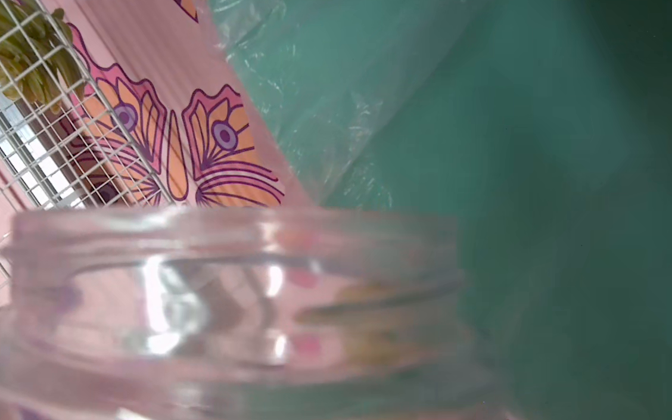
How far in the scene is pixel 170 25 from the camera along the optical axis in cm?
32.0

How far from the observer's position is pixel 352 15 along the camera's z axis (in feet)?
0.686

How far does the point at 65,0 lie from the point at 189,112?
0.130 m

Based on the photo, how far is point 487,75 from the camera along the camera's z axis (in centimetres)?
24.0

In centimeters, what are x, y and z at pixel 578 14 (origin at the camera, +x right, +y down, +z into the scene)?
(12.2, -9.6, 26.1)

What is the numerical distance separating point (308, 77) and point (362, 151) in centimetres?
4.4

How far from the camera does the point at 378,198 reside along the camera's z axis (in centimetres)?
21.7

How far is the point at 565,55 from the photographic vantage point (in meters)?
0.258

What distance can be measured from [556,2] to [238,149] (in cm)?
21.8

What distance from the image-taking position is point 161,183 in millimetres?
315

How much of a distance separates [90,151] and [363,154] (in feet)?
0.743

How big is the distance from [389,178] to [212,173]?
174 millimetres

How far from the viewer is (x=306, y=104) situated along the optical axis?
21.1cm

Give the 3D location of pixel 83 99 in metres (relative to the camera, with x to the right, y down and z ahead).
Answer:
(-0.203, -0.086, 0.291)

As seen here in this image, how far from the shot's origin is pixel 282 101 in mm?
208

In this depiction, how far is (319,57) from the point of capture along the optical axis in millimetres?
209

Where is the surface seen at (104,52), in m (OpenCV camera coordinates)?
(-0.190, -0.123, 0.303)
